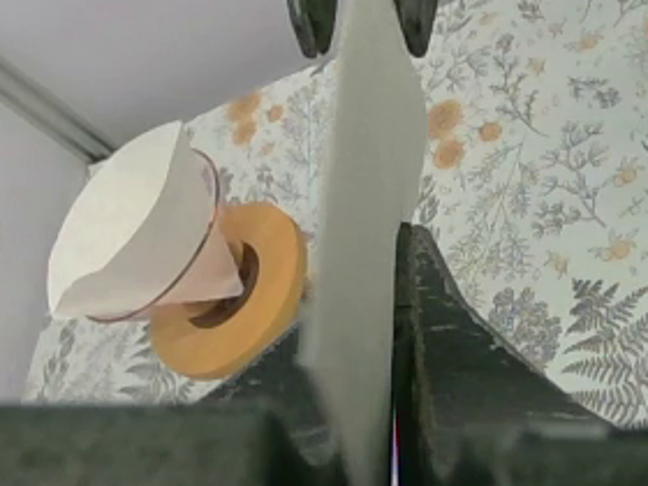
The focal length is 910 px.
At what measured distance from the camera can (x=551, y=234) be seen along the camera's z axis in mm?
633

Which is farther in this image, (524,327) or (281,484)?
(524,327)

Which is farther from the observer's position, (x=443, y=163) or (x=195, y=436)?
(x=443, y=163)

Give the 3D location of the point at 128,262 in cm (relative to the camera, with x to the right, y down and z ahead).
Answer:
(-10.4, 0.9, 50.2)

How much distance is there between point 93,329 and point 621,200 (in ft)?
1.725

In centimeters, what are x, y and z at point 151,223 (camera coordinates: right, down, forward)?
(-9.1, -1.2, 49.7)

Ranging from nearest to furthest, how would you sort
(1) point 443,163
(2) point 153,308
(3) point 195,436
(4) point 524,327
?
(3) point 195,436 → (2) point 153,308 → (4) point 524,327 → (1) point 443,163

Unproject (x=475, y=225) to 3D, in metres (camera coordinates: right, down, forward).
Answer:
(0.114, -0.013, 0.679)

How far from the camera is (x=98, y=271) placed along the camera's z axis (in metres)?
0.499

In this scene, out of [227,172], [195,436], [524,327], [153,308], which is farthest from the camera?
[227,172]

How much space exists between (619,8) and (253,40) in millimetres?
412

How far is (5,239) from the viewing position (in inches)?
38.48

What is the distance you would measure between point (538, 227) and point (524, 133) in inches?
3.57

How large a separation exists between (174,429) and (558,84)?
700 millimetres

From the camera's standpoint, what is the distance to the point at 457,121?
0.744m

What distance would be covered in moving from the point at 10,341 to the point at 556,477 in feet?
3.187

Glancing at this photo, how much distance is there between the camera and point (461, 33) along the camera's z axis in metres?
0.796

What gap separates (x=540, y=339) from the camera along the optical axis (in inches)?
23.56

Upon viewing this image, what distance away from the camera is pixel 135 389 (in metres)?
0.822

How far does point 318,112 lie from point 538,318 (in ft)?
1.135

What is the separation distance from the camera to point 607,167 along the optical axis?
62.9cm

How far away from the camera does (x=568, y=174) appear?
2.130 feet
